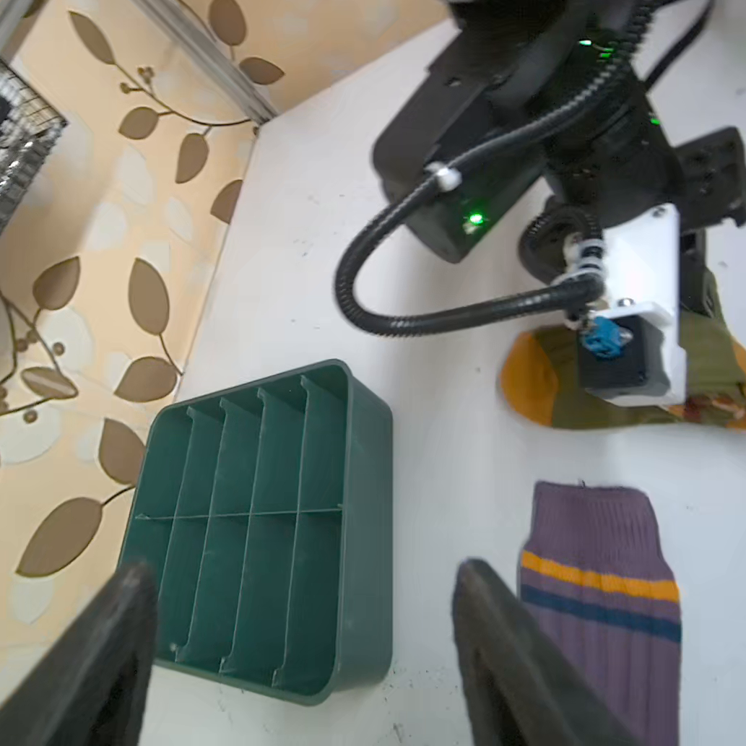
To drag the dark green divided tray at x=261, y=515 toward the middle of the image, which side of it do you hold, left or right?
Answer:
Right
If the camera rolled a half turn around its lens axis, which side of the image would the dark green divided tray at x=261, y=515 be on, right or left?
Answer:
Right
